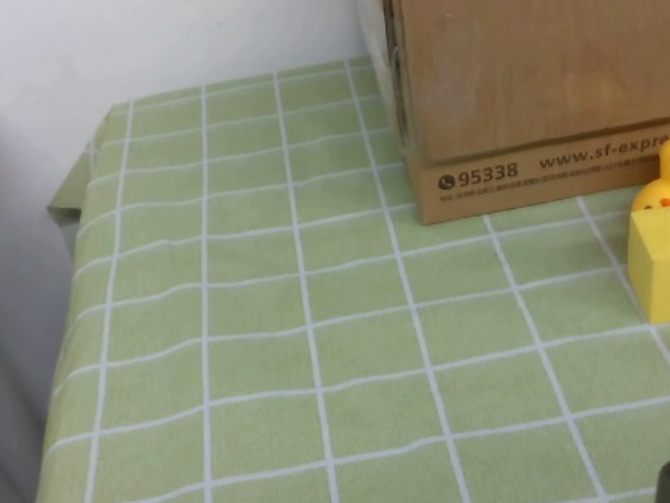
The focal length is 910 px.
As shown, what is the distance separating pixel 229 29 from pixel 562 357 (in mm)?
350

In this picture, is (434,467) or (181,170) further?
(181,170)

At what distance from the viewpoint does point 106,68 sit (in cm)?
63.8

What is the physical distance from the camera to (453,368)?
399 millimetres

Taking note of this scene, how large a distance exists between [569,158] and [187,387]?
221 millimetres

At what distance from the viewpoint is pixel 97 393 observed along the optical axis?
418 millimetres

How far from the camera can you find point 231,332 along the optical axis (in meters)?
0.437

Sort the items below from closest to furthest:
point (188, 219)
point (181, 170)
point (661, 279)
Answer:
point (661, 279)
point (188, 219)
point (181, 170)

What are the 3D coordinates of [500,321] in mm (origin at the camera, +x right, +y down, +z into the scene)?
(77, 33, 419)

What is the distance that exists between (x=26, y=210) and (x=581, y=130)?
17.11 inches

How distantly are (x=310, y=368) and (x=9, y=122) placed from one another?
35.7cm

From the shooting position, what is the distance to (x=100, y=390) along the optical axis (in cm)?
41.9

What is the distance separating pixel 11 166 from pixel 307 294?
0.326 meters

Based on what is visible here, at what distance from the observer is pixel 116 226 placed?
520mm

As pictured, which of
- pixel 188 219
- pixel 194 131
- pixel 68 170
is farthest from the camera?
pixel 68 170

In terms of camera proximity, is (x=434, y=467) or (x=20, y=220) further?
(x=20, y=220)

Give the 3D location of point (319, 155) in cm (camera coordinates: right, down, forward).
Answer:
(-0.9, -5.8, 55.1)

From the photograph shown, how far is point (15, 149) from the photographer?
66.8 centimetres

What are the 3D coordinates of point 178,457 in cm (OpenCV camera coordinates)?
(-6.6, 8.7, 38.1)

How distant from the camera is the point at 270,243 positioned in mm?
489

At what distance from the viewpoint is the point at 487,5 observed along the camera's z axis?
1.314ft

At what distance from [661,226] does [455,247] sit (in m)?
0.106

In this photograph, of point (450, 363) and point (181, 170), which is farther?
point (181, 170)
